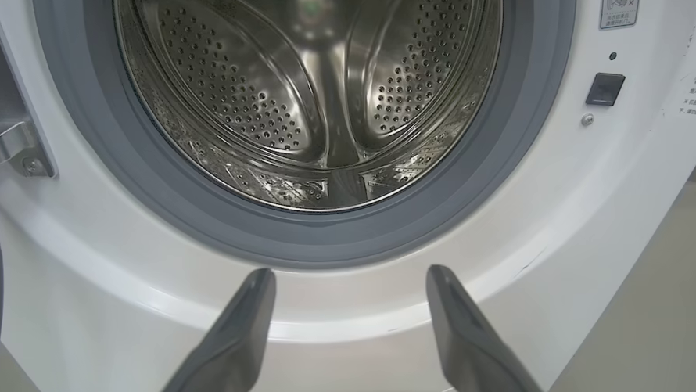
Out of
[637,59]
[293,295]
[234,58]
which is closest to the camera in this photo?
[637,59]

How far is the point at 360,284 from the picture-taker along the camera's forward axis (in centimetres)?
37.2

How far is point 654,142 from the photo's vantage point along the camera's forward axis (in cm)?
28.4

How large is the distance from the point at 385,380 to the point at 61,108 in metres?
0.397

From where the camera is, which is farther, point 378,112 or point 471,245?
point 378,112

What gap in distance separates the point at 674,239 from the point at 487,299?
0.890m

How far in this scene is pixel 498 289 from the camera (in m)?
0.357

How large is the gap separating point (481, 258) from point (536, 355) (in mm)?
156

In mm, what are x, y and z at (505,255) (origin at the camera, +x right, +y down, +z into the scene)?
(146, 55, 355)

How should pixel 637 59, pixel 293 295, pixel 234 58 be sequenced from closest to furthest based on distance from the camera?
pixel 637 59
pixel 293 295
pixel 234 58

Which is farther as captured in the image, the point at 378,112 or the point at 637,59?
the point at 378,112

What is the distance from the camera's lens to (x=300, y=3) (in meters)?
0.501

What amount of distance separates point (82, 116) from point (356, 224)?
233mm

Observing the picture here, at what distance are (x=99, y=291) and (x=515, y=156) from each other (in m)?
0.371

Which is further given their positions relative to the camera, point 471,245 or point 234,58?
point 234,58

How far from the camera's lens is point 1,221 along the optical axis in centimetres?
29.5

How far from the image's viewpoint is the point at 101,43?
0.260 metres

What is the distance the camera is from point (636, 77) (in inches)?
10.85

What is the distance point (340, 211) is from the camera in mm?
385

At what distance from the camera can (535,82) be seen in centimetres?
27.3

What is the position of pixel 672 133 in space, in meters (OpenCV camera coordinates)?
(0.242, -0.047, 0.281)

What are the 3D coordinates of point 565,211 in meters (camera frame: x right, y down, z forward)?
(0.186, 0.013, 0.328)

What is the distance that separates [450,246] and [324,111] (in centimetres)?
31.5
